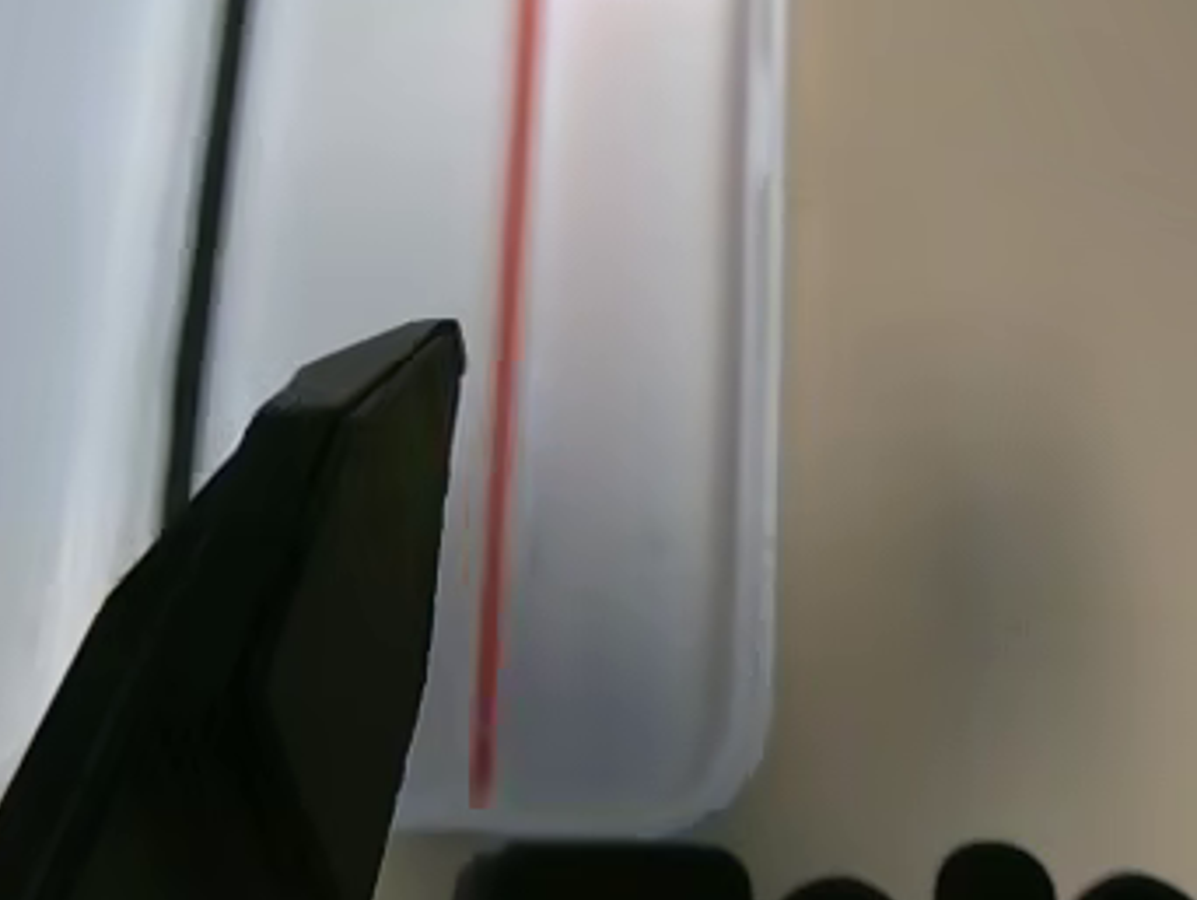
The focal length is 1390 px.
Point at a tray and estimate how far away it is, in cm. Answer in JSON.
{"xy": [628, 239], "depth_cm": 20.8}
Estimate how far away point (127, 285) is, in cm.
19.6
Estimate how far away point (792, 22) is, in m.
0.221
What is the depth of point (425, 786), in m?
0.188
